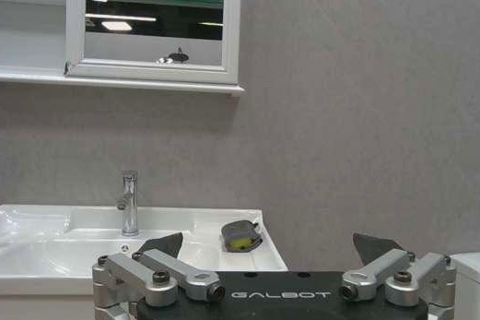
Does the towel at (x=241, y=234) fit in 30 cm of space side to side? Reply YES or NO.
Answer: YES.
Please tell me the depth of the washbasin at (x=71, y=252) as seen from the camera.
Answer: About 99.4 cm.
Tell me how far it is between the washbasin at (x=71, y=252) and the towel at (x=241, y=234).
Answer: About 47.8 cm.
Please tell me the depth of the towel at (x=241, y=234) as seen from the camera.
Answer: About 97.6 cm.
